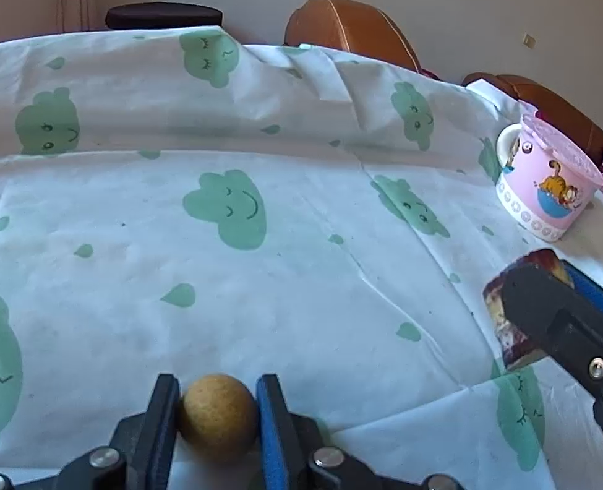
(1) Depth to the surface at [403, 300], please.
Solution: 18.2 centimeters.
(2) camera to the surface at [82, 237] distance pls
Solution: 15.5 centimeters.
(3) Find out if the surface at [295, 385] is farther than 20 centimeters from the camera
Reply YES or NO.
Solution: NO.
